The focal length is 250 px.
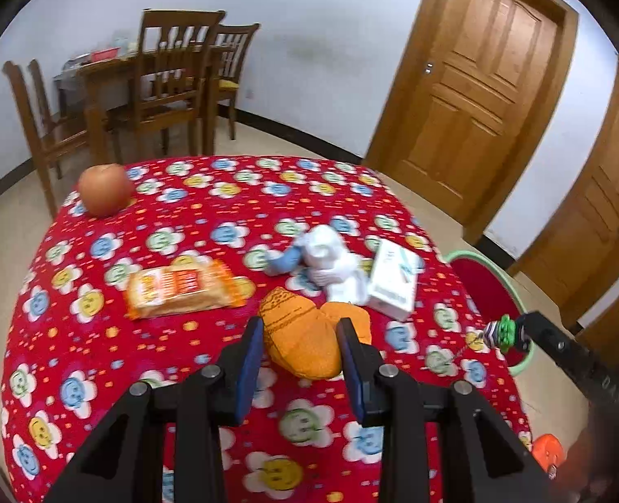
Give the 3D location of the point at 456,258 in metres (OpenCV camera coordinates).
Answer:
(0.261, 0.010, 0.394)

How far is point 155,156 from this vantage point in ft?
4.40

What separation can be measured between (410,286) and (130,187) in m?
0.36

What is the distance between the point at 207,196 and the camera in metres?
0.30

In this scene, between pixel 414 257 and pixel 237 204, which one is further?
pixel 237 204

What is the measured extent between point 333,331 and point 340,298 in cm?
11.5

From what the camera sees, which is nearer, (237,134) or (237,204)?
(237,204)

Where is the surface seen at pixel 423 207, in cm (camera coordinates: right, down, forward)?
(82.9, -32.0, 167.3)

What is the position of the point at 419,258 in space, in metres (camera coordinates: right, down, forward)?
(0.146, 0.008, 0.313)

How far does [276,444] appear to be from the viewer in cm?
13.3

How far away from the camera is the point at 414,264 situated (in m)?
0.27

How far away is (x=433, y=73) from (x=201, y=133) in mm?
1596

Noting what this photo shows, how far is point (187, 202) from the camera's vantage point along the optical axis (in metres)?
0.28

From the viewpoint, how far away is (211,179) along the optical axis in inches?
13.04

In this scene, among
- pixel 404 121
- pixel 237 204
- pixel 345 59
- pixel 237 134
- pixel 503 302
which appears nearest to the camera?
pixel 237 204

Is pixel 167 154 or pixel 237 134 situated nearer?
pixel 167 154

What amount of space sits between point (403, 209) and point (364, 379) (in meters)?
0.37

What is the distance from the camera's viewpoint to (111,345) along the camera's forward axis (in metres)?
0.15

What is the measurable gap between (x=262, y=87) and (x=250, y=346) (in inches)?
85.80

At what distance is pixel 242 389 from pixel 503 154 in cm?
192.4

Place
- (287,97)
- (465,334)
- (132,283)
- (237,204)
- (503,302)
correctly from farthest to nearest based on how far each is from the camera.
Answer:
1. (287,97)
2. (503,302)
3. (237,204)
4. (465,334)
5. (132,283)

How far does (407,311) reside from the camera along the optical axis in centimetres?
22.2

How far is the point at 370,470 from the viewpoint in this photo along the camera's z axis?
128 millimetres
